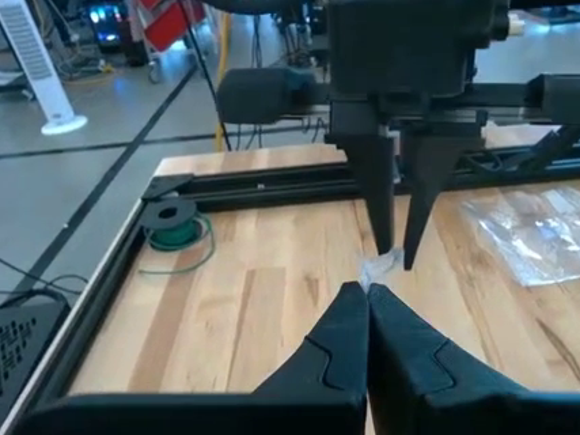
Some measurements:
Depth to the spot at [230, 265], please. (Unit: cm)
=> 50.7 cm
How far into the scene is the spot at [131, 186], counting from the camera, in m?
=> 2.447 m
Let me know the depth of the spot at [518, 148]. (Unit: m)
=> 0.591 m
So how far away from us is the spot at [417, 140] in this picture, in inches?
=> 8.2 in
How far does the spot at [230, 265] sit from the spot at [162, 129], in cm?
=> 279.4 cm
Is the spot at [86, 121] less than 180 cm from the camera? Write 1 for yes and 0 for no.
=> 0
